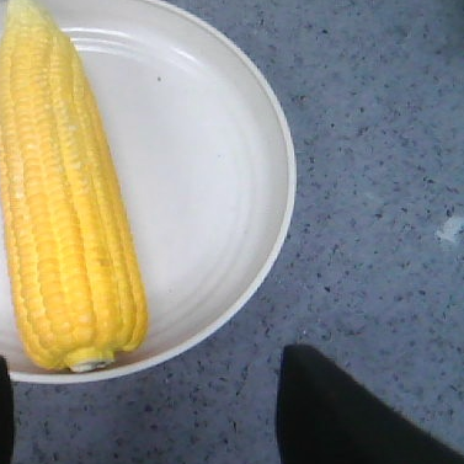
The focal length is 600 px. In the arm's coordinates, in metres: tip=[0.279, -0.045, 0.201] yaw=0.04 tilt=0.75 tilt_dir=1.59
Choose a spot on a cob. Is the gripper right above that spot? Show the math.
Cob: pixel (79, 300)
Spot straight below the gripper: (131, 430)
Offset right in the picture ≈ -0.019 m
Offset up in the picture ≈ 0.039 m
Picture right, in the arm's axes = (cos(yaw), sin(yaw)) = (cos(0.04), sin(0.04)) = (0.999, 0.040)
Picture up, in the arm's axes = (-sin(yaw), cos(yaw)) = (-0.040, 0.999)
Move = offset right × picture right + offset up × picture up = -0.019 × (0.999, 0.040) + 0.039 × (-0.040, 0.999) = (-0.021, 0.038) m
New position = tip + move = (0.279, -0.045) + (-0.021, 0.038) = (0.258, -0.007) m
Length of the move = √((-0.021)² + 0.038²) = 0.043 m
Lined up (within 0.02 m)? 0.043 ≥ 0.02, so no
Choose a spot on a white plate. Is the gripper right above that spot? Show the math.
White plate: pixel (197, 127)
Spot straight below the gripper: (131, 430)
Offset right in the picture ≈ 0.031 m
Offset up in the picture ≈ 0.140 m
Picture right, in the arm's axes = (cos(yaw), sin(yaw)) = (cos(0.04), sin(0.04)) = (0.999, 0.040)
Picture up, in the arm's axes = (-sin(yaw), cos(yaw)) = (-0.040, 0.999)
Move = offset right × picture right + offset up × picture up = 0.031 × (0.999, 0.040) + 0.140 × (-0.040, 0.999) = (0.025, 0.141) m
New position = tip + move = (0.279, -0.045) + (0.025, 0.141) = (0.304, 0.096) m
Length of the move = √(0.025² + 0.141²) = 0.143 m
Lined up (within 0.02 m)? 0.143 ≥ 0.02, so no
